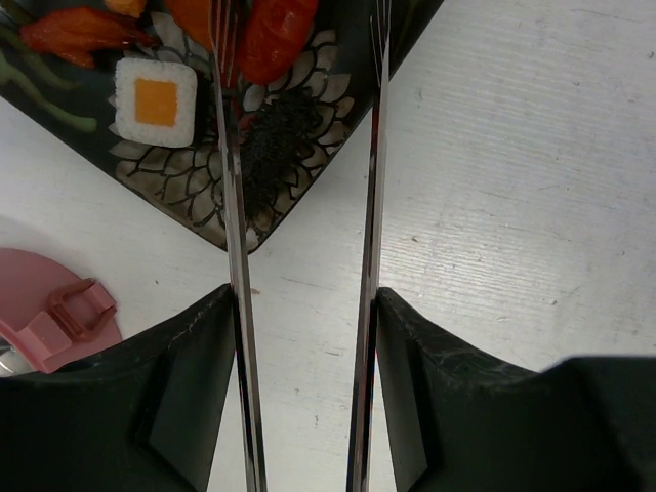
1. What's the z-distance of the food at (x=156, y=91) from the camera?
In camera coordinates, the food at (x=156, y=91) has a depth of 19.6 centimetres.
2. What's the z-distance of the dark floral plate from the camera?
In camera coordinates, the dark floral plate has a depth of 21.6 centimetres.
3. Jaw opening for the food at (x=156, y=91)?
The span of the food at (x=156, y=91) from edge to edge is 4.1 centimetres.
